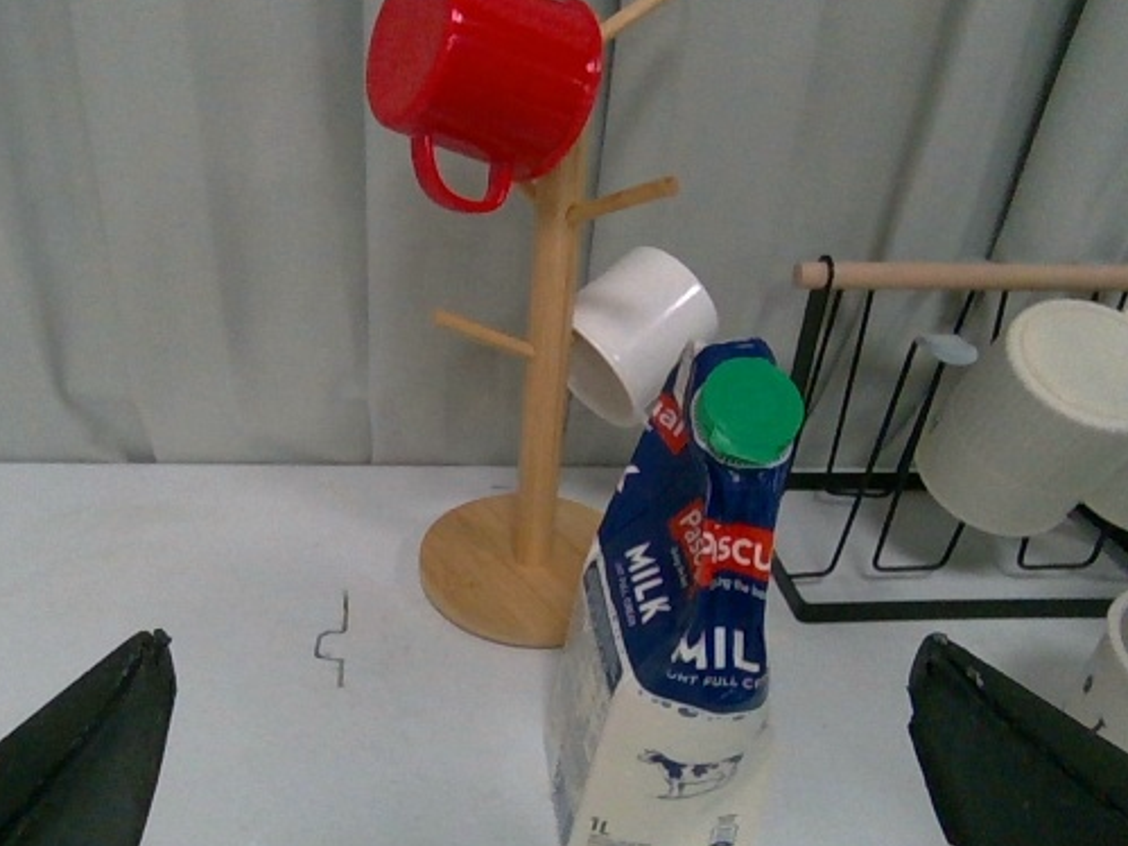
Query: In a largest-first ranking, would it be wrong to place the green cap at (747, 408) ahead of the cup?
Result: yes
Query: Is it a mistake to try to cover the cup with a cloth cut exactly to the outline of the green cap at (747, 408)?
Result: yes
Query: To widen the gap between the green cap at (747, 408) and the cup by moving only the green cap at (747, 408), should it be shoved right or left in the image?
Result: right
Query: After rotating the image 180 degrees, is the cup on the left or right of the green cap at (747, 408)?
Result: right
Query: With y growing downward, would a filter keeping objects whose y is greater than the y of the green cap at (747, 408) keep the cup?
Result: no
